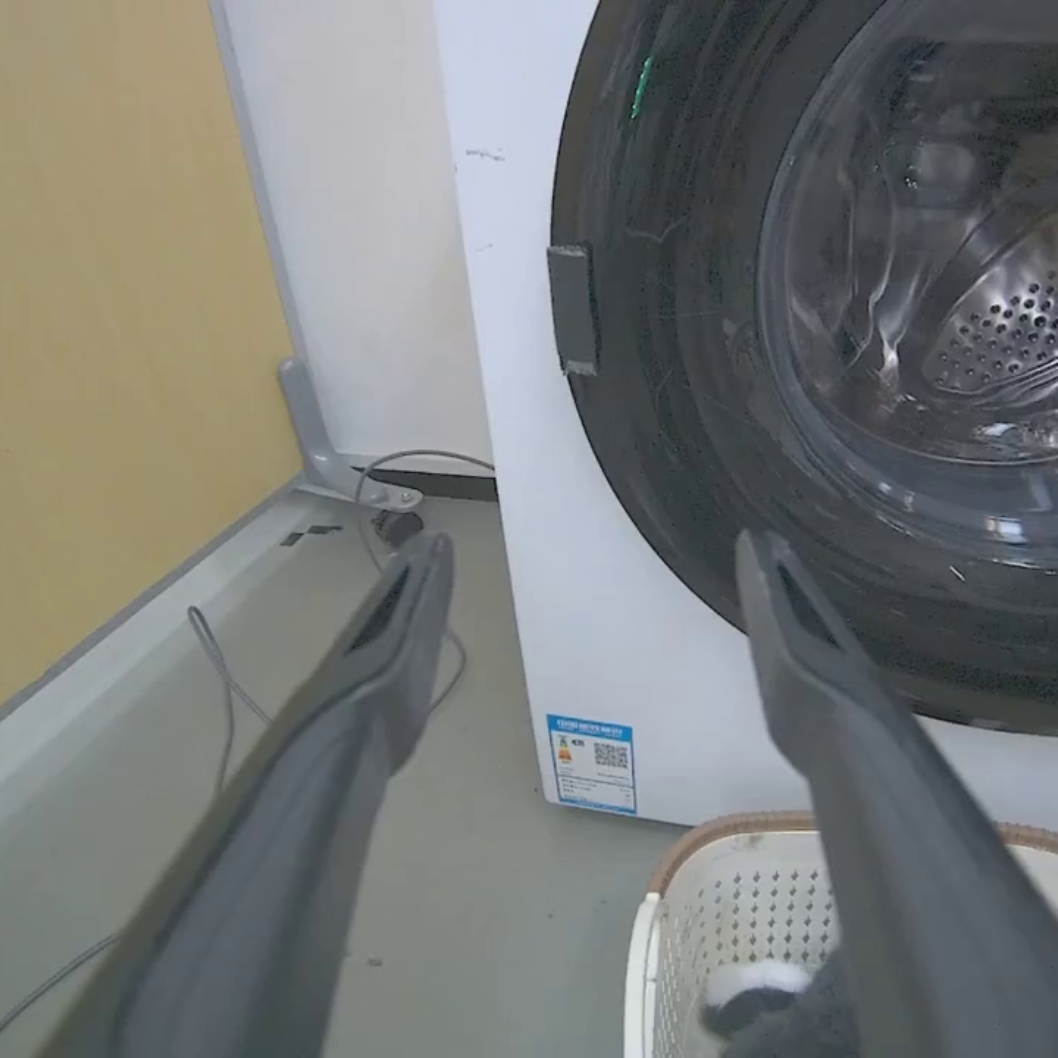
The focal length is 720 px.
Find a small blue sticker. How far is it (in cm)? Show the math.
Pixel: (592, 747)
Opposite edges: (553, 764), (632, 764)
Apparent size = 632 - 553 = 79 px
Actual size ~ 6.8 cm
Distance = focal length * actual size / apparent size = 720 * 6.8 / 79 = 62.0 cm
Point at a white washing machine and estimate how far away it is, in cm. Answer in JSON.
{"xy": [1030, 296], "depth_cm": 37.8}
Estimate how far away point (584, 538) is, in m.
0.465
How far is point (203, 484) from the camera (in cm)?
93.3
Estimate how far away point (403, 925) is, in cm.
58.1
